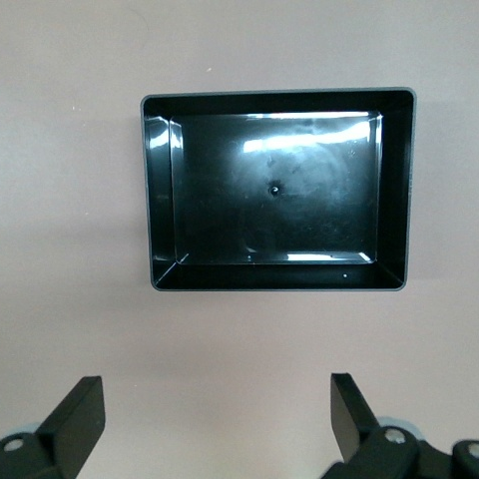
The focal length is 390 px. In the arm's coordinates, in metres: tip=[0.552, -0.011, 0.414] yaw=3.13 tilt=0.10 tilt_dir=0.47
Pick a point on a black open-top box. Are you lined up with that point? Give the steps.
Black open-top box: pixel (275, 200)
Going straight down, the gripper lands at: (258, 235)
Error right in the picture ≈ 0.026 m
Error up in the picture ≈ 0.052 m
Picture right, in the arm's axes = (cos(yaw), sin(yaw)) = (cos(3.13), sin(3.13)) = (-1.000, 0.012)
Picture up, in the arm's axes = (-sin(yaw), cos(yaw)) = (-0.012, -1.000)
Move = error right * picture right + error up * picture up = 0.026 * (-1.000, 0.012) + 0.052 * (-0.012, -1.000) = (-0.027, -0.052) m
Goal = tip + move = (0.552, -0.011) + (-0.027, -0.052) = (0.525, -0.063) m
Distance to move = sqrt((-0.027)^2 + (-0.052)^2) = 0.059 m
Lined up (within 0.02 m)? 0.059 >= 0.02, so no
